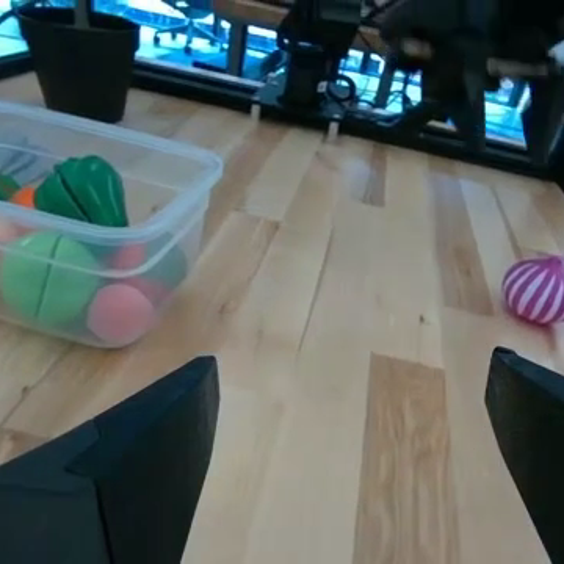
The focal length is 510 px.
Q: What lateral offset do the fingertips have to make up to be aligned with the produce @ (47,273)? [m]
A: left by 0.132 metres
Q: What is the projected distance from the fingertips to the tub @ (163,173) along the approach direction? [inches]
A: 8.9 inches
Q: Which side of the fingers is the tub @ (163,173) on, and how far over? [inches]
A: left by 3.9 inches
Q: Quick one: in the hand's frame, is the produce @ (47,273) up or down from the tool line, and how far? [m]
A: down by 0.020 metres
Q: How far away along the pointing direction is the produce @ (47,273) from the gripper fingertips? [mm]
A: 132 millimetres
